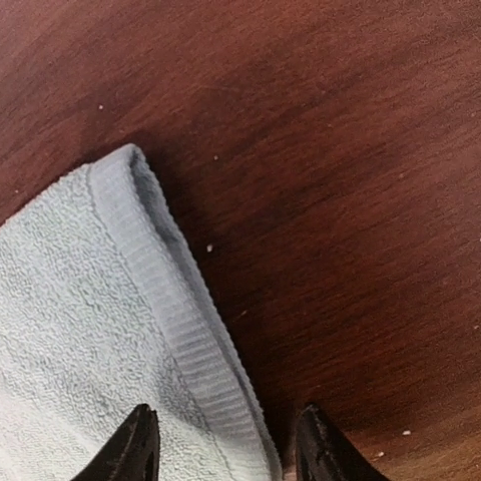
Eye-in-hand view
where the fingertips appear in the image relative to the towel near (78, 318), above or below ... below
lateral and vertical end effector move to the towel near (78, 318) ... left 47 mm; up 23 mm
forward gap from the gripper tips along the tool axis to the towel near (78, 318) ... 19 mm
